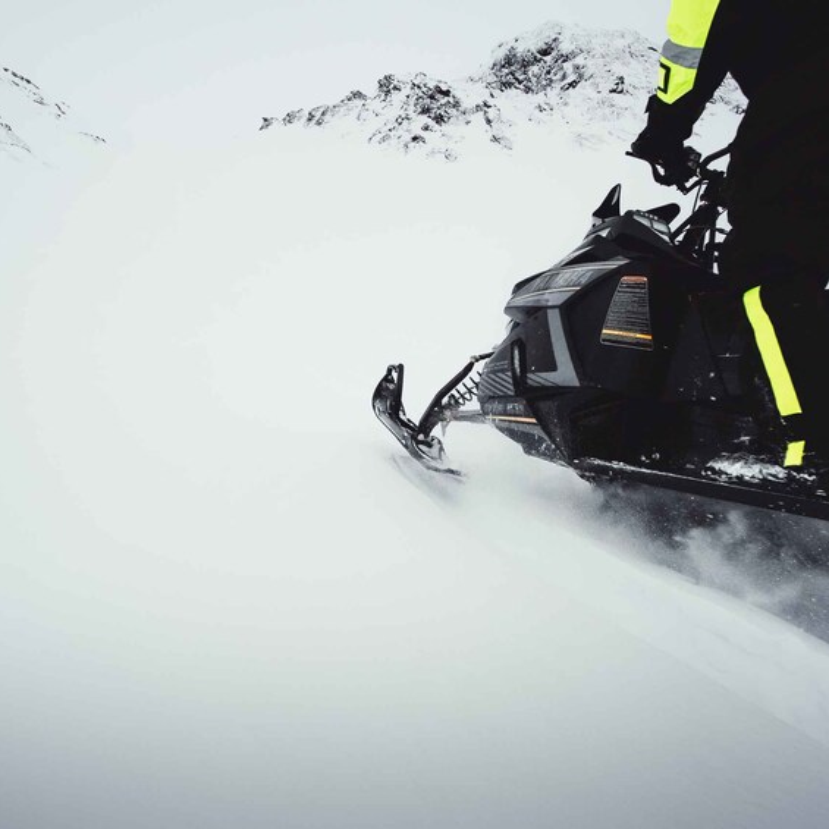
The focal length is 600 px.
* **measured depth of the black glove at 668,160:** 142 centimeters.
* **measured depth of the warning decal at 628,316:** 136 centimeters.
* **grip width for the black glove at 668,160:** 10 centimeters.
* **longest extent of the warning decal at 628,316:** 16 centimeters.
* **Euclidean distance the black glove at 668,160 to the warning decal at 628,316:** 40 centimeters.
